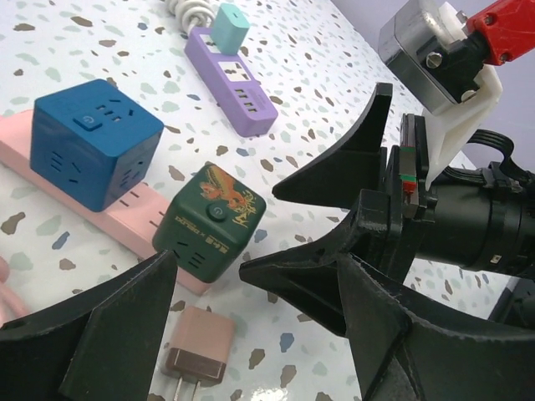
**Question:** How far should the hand move laterally to line up with the green cube socket at pixel (211,220)?
**Answer:** 3.1 cm to the left

**Question:** fingertips—the plug at pixel (95,139) distance?
**Answer:** about 12.8 cm

**Question:** What is the distance that the fingertips are from the pink power strip at pixel (130,220)?
**Answer:** about 13.8 cm

**Question:** How far ahead of the fingertips, along the gripper's axis, is the green cube socket at pixel (211,220)?
**Answer:** about 4.9 cm

